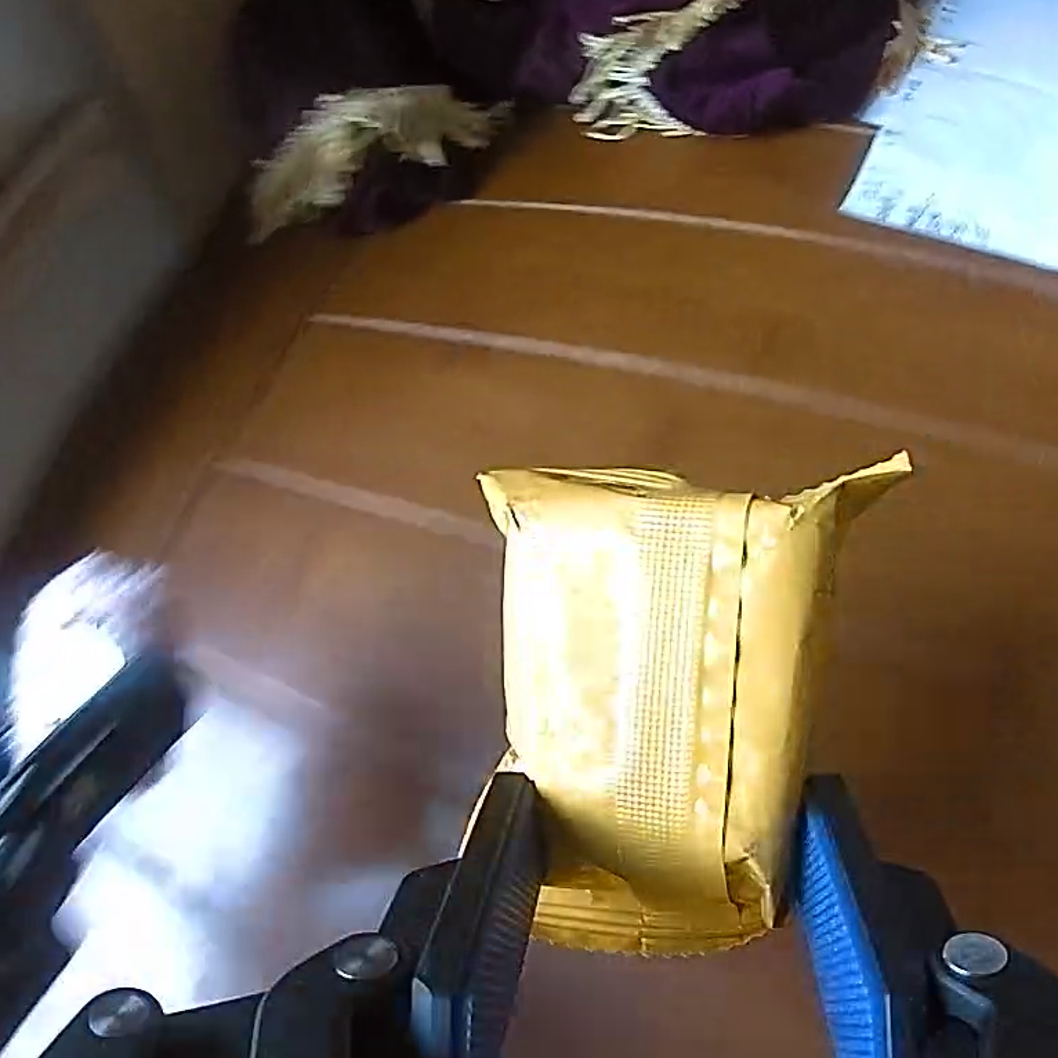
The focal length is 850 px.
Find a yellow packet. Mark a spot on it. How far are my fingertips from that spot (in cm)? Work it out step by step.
Where the fingertips would meet: at (662, 805), depth ≈ 12.9 cm
Yellow packet: at (665, 605), depth ≈ 10.6 cm
Ahead = object depth − fingertip depth = 10.6 − 12.9 = -2.3 cm
Right of the fingertips ≈ 0.0 cm
Down from the fingertips ≈ -3.2 cm
Straight-line distance = √(ahead² + right² + down²) = √((-2.3)² + 0.0² + (-3.2)²) = 3.9 cm
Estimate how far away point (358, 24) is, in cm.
25.2
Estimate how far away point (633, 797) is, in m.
0.105
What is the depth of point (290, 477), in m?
0.251
